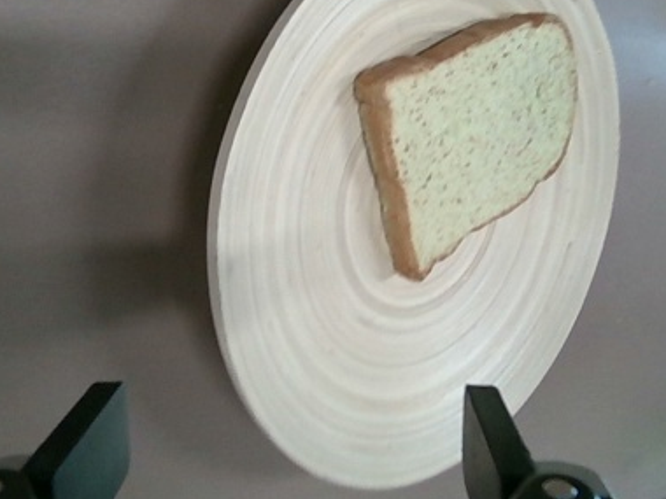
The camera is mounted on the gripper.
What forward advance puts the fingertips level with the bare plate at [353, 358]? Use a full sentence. The forward distance from the fingertips along the gripper's axis to the bare plate is 18.9 cm.
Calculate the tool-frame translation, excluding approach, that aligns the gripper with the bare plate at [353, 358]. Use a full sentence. To line the gripper up with the bare plate at [353, 358] in its own frame, it should move 1.9 cm to the right and 4.9 cm down.
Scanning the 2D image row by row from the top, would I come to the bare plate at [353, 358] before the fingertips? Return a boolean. True.
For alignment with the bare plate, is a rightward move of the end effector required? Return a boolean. true
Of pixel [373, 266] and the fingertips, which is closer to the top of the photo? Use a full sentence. Pixel [373, 266] is nearer the top of the photo than the fingertips.
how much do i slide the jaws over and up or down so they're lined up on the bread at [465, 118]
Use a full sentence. Aligning the claw with the bread at [465, 118] in the gripper frame takes 7.7 cm to the right and 7.6 cm up.
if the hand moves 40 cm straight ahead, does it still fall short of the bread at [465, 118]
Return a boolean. false
